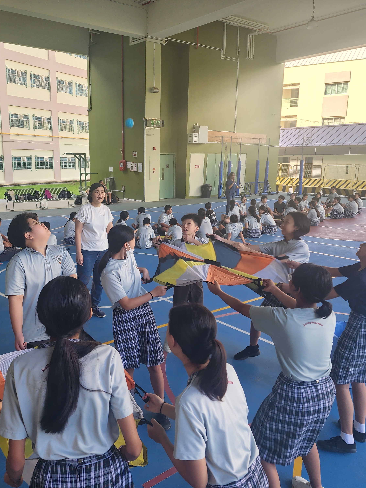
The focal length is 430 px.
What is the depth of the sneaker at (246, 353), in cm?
431.3
